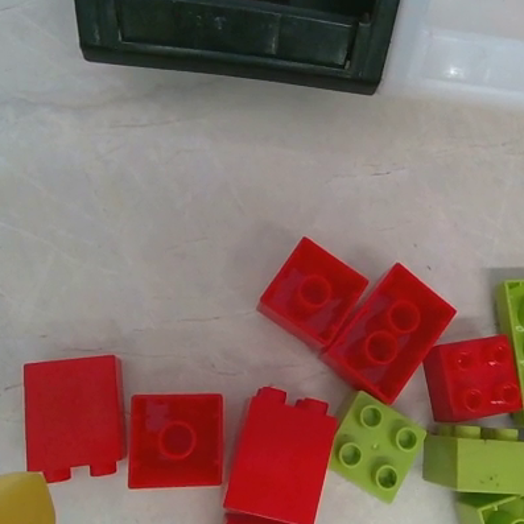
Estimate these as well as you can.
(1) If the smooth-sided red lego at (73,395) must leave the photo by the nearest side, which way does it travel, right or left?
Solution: left
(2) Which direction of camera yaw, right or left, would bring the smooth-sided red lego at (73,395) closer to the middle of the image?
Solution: left
